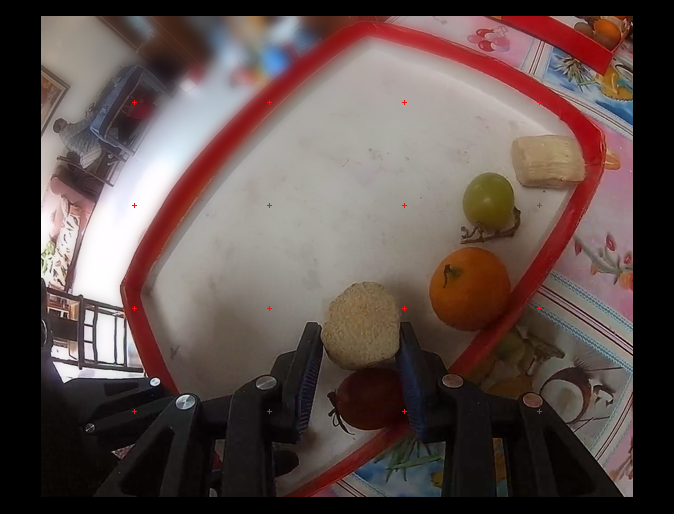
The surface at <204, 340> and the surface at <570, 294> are 22.2 cm apart.
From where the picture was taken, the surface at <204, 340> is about 16.6 cm away.
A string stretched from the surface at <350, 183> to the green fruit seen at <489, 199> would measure 7.9 cm.
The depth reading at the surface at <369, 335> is 10.0 cm.
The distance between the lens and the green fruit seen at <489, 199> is 10.7 cm.
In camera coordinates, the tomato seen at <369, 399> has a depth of 10.2 cm.
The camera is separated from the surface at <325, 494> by 11.6 cm.
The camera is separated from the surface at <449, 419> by 6.4 cm.
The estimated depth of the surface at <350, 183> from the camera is 15.6 cm.
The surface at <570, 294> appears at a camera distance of 10.1 cm.
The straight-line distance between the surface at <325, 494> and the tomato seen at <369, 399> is 8.5 cm.
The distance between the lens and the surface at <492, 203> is 10.6 cm.
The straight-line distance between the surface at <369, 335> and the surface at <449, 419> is 4.4 cm.
